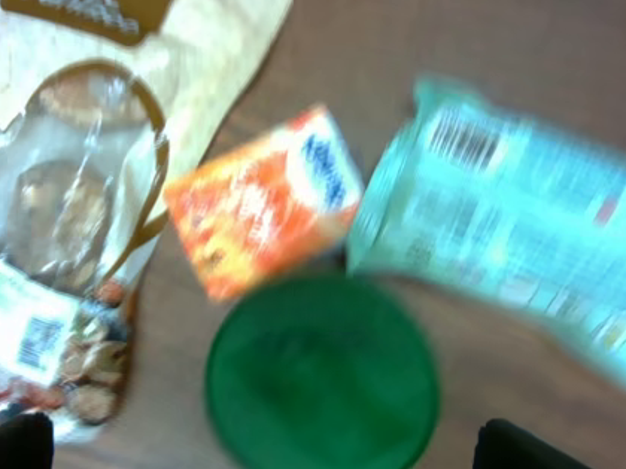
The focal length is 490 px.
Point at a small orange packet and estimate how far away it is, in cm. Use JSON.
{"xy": [264, 206], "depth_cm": 19.2}
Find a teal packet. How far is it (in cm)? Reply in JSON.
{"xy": [513, 213], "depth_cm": 18.0}
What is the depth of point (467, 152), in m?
0.183
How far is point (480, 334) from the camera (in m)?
0.207
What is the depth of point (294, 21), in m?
0.214
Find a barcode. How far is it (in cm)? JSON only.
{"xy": [464, 142], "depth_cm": 18.2}
